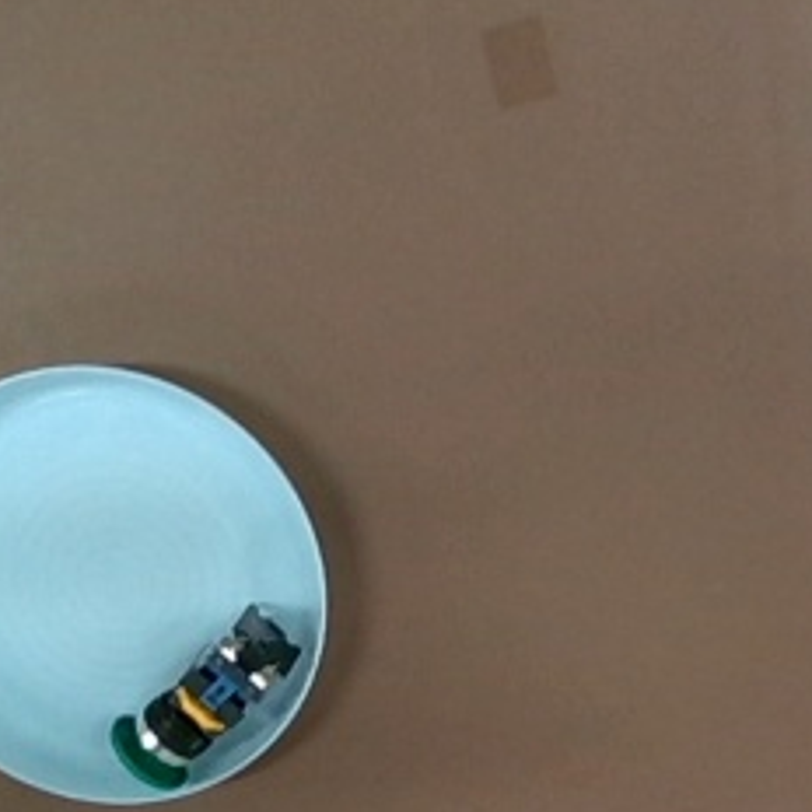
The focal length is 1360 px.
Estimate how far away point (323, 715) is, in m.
0.58
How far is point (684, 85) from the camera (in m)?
0.52
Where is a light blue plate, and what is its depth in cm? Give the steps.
Position in the image: (85, 523)
Edges: (103, 369), (103, 803)
Apparent size = 803 − 369 = 434 px
Physical size ≈ 18.3 cm
Depth = focal length × physical size ÷ apparent size = 1360 × 18.3 ÷ 434 = 57.3 cm
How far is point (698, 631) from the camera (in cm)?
57.0
